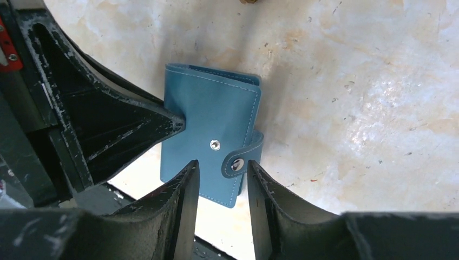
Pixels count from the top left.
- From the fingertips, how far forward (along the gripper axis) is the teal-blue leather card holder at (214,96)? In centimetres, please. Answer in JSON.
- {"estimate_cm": 4.9}
